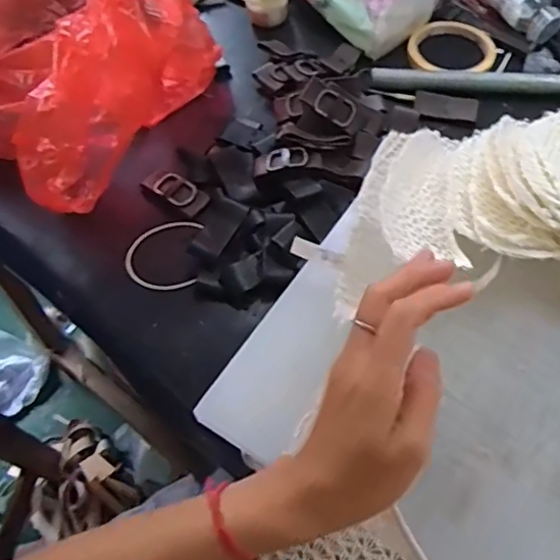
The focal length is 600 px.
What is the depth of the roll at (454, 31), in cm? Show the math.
Edge pixels: (406, 46), (498, 48)
Physical size ≈ 10.1 cm
Size in the image = sqrt((498 - 406)^2 + (48 - 46)^2) = 92 px
Depth = focal length * physical size / size in the image = 600 * 10.1 / 92 = 65.9 cm
